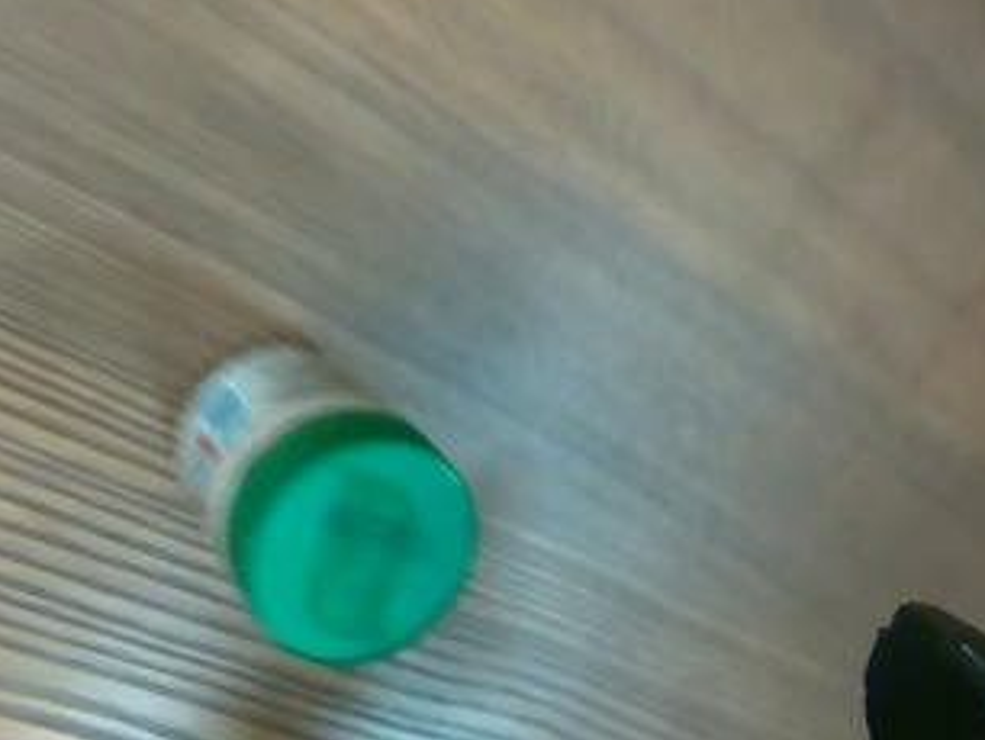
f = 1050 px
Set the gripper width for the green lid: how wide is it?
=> Close to 6.2 cm.
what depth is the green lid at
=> Depth: 26.7 cm.
